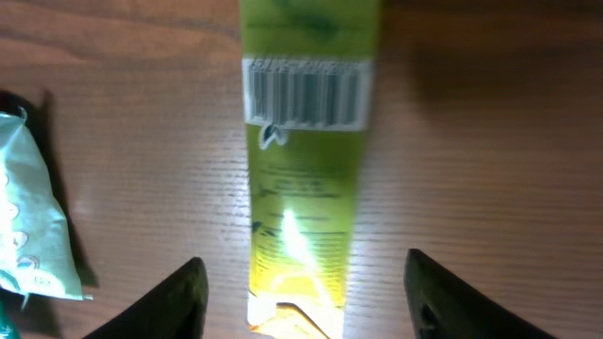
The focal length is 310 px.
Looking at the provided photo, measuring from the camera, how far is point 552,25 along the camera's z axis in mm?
118

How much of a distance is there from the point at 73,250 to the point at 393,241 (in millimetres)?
203

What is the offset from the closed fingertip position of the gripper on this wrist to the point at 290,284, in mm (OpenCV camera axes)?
(-3, 16, 39)

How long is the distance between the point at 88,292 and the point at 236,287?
111 millimetres

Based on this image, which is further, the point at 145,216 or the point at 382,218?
the point at 145,216

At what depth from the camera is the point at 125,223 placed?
0.608 ft

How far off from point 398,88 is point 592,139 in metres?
0.09

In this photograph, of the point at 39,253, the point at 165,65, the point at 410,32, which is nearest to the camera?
the point at 410,32

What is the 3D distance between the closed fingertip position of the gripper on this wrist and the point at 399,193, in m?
0.08

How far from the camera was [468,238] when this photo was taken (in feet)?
0.51

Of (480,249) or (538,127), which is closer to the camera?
(538,127)

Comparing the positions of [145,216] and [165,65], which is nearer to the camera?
[165,65]

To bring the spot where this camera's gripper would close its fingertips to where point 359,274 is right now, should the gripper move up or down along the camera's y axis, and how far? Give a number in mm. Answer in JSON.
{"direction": "down", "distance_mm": 26}

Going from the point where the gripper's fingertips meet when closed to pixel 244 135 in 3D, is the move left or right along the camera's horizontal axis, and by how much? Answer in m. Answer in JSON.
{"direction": "left", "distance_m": 0.027}

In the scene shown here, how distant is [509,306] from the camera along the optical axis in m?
0.17

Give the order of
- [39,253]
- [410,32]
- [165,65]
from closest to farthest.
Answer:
[410,32] < [165,65] < [39,253]

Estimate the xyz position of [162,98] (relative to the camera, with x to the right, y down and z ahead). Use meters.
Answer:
(-0.068, -0.035, 0.153)

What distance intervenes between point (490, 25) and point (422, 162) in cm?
6.2

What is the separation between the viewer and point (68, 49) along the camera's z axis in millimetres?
151

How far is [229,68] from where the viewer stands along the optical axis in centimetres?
14.3

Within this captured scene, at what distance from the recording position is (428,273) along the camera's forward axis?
0.08 metres

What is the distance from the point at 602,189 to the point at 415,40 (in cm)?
10.9

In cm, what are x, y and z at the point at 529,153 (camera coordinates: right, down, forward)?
(10.4, -0.6, 13.6)

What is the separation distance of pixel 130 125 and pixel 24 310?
18.7 centimetres

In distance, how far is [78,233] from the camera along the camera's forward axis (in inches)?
7.61

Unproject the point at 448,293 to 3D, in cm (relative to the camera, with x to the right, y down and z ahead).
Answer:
(3.5, 2.9, 7.1)

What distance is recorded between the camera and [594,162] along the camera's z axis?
0.13m
